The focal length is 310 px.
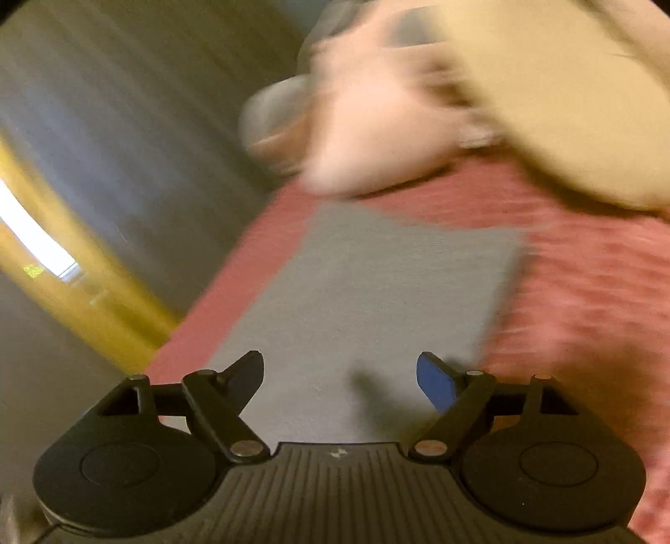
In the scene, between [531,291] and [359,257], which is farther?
[359,257]

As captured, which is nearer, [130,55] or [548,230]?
[548,230]

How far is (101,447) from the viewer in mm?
44

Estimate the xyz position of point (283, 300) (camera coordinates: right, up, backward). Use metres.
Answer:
(-0.063, -0.018, -0.332)

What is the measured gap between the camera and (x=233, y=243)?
4.309 feet

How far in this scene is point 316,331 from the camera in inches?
10.65

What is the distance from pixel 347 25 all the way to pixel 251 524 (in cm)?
56.1

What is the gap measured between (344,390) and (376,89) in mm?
280

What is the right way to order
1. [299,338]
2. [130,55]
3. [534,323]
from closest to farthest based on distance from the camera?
[534,323] → [299,338] → [130,55]

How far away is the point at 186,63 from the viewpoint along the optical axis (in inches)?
38.85

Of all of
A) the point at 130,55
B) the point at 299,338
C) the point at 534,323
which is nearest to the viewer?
the point at 534,323

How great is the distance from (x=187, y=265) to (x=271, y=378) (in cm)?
111.8

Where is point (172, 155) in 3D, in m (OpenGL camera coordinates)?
(-0.701, 0.535, -1.079)

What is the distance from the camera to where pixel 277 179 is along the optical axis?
4.503 ft

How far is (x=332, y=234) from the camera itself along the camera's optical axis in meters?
0.35

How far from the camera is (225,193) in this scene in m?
1.25

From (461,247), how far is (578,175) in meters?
0.11

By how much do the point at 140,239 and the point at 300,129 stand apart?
3.495 feet

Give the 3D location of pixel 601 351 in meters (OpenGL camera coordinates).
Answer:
(0.140, -0.036, -0.122)

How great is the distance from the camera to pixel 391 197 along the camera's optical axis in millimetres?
330

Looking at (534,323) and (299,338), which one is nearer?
(534,323)

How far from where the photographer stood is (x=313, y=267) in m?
0.33

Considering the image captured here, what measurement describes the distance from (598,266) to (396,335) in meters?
0.15
